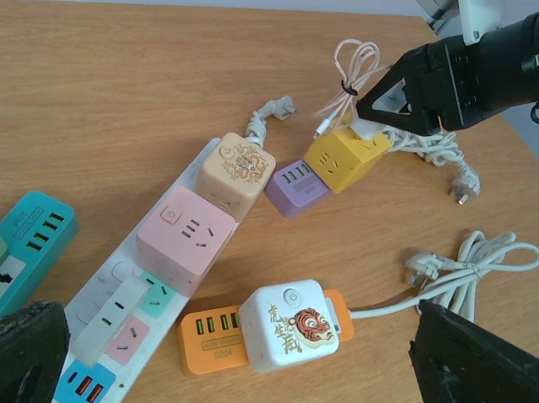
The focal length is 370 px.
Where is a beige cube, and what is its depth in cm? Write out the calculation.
Pixel: (236, 170)
Edges: (208, 158), (260, 193)
Span in the image = √((260 - 208)² + (193 - 158)²) = 63 px
Physical span ≈ 5.5 cm
Depth = focal length · physical span / span in the image = 370 · 5.5 / 63 = 32.3 cm
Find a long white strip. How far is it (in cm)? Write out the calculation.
Pixel: (116, 309)
Edges: (99, 310), (120, 328)
Span in the image = √((120 - 99)² + (328 - 310)²) = 28 px
Physical span ≈ 1.8 cm
Depth = focal length · physical span / span in the image = 370 · 1.8 / 28 = 23.8 cm
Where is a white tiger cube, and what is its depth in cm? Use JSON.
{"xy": [294, 326], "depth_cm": 26.5}
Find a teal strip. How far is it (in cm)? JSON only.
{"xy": [26, 239], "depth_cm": 30.8}
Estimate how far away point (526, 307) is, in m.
0.442
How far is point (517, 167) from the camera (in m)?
0.582
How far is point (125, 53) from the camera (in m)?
0.494
